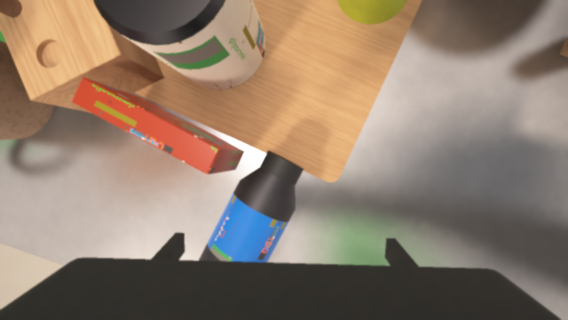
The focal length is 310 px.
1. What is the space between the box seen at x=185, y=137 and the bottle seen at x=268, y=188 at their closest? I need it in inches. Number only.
0.4
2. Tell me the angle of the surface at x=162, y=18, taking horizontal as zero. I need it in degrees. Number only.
0
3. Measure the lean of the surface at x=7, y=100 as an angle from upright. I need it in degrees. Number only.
5
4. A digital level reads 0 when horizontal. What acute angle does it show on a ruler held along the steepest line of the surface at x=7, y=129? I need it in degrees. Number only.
84
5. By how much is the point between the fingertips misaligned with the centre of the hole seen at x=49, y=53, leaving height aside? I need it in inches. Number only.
7.7
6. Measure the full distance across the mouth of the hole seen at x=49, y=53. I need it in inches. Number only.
0.8
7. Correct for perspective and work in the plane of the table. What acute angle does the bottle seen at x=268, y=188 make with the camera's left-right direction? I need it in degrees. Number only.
62
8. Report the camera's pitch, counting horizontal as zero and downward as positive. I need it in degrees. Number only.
85
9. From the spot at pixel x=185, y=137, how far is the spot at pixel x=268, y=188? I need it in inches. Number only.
2.5
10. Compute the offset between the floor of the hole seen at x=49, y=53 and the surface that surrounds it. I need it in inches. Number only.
0.2
